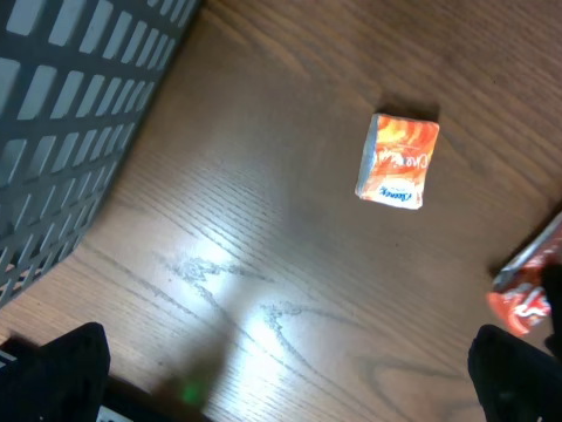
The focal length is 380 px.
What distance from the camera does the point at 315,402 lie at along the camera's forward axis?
1.336 feet

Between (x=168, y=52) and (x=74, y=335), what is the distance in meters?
0.274

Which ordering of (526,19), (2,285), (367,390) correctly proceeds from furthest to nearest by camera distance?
(367,390) → (526,19) → (2,285)

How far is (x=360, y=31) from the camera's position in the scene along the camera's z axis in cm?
32.3

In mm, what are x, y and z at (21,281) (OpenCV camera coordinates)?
(-188, 51, 276)

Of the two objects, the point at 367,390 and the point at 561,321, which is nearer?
the point at 561,321

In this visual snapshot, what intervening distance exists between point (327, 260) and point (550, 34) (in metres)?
0.272

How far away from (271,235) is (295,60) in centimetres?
16.1

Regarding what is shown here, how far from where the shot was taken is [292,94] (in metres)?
0.340

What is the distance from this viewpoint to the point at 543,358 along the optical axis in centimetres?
7.3

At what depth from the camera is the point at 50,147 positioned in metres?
0.210

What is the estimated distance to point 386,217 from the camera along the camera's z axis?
0.357 m

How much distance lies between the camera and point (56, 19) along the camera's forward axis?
0.159m

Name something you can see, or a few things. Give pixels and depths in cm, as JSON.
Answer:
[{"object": "dark basket", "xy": [15, 106], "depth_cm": 16.3}]

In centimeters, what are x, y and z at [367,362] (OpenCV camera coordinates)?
(8.9, 15.7, 39.1)

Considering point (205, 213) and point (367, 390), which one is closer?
point (205, 213)

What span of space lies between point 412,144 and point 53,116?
253 mm

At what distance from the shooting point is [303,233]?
0.367 metres
